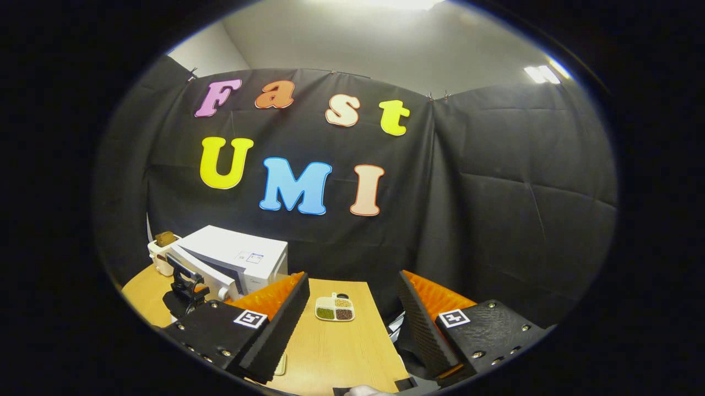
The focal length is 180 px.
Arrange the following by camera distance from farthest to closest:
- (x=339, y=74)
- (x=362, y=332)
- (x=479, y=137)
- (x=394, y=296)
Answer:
(x=394, y=296)
(x=339, y=74)
(x=479, y=137)
(x=362, y=332)

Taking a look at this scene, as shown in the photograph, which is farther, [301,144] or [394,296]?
[394,296]

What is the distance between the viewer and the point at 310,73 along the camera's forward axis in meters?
0.80

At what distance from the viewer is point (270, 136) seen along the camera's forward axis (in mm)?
797

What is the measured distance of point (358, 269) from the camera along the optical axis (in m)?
0.97

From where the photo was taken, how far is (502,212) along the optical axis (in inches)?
18.00

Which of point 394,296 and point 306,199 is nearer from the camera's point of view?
point 306,199

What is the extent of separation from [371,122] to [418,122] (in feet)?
1.03

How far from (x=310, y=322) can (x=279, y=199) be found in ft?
2.19

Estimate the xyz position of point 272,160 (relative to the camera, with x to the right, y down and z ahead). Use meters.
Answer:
(-0.416, -0.242, 0.817)

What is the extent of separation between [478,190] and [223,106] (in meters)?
1.39

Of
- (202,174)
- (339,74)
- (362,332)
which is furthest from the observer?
(339,74)

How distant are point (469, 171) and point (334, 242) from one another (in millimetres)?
782

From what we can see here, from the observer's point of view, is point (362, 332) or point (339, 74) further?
point (339, 74)

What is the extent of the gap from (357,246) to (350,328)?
524 millimetres

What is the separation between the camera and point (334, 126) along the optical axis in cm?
87.6

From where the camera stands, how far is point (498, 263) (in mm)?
431

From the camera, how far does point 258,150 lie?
78.9 centimetres

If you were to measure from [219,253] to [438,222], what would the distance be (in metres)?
0.92

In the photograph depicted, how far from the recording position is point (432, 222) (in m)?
0.79

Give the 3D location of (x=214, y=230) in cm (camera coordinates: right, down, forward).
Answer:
(-62.3, 14.5, 60.3)

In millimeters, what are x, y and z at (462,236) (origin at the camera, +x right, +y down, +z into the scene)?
(459, 167, 630)

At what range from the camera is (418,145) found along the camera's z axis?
0.95m
